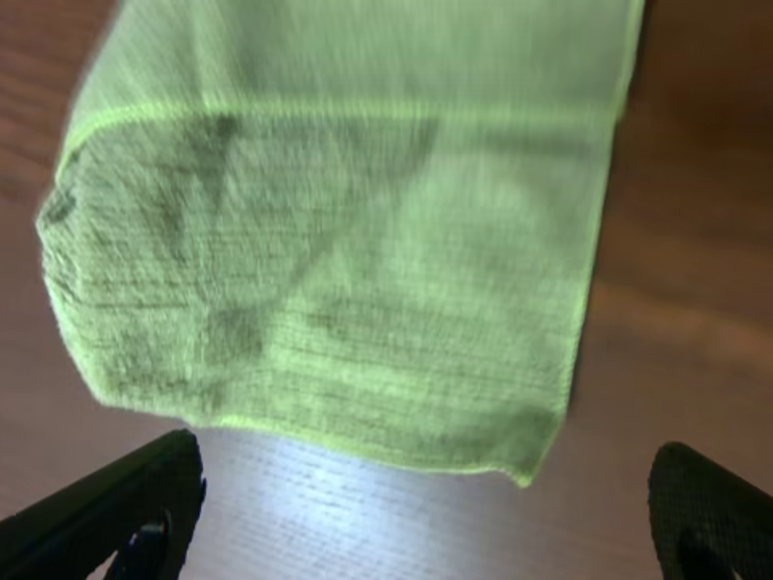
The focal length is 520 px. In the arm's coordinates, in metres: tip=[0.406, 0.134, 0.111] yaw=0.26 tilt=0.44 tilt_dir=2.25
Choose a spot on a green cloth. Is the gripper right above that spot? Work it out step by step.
Green cloth: at (319, 216)
Where the gripper would land: (479, 364)
Error right in the picture ≈ -0.064 m
Error up in the picture ≈ 0.059 m
Picture right, in the arm's axes = (cos(yaw), sin(yaw)) = (cos(0.26), sin(0.26)) = (0.966, 0.257)
Picture up, in the arm's axes = (-sin(yaw), cos(yaw)) = (-0.257, 0.966)
Move = error right * picture right + error up * picture up = -0.064 * (0.966, 0.257) + 0.059 * (-0.257, 0.966) = (-0.077, 0.041) m
New position = tip + move = (0.406, 0.134) + (-0.077, 0.041) = (0.329, 0.175) m
Distance to move = sqrt((-0.077)^2 + 0.041^2) = 0.087 m
Lined up (within 0.02 m)? 0.087 >= 0.02, so no
